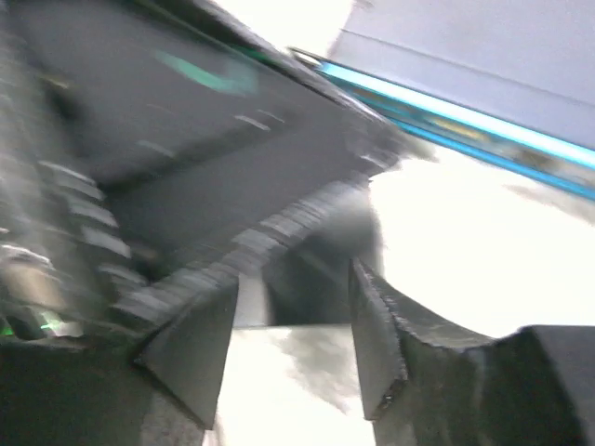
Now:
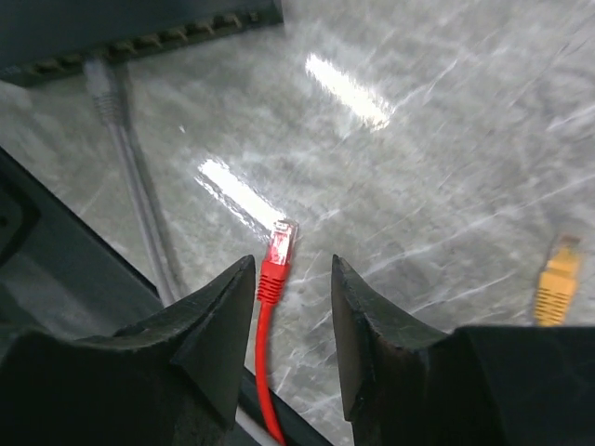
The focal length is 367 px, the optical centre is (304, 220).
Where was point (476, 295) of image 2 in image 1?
out of view
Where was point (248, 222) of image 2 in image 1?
out of view
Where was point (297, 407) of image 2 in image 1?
out of view
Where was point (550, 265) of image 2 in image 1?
out of view
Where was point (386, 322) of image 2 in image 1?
on the gripper
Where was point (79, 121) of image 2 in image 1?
hidden
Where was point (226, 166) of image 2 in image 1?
out of view
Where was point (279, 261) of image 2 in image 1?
out of view
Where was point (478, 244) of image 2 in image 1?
out of view
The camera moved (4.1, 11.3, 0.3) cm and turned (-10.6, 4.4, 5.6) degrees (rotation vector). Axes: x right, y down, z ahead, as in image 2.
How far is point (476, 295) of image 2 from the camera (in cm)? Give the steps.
In image 1: out of view, so can't triangulate
Estimated depth ~ 18.3 cm
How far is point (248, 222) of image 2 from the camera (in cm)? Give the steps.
In image 1: out of view, so can't triangulate
Estimated depth ~ 19.8 cm
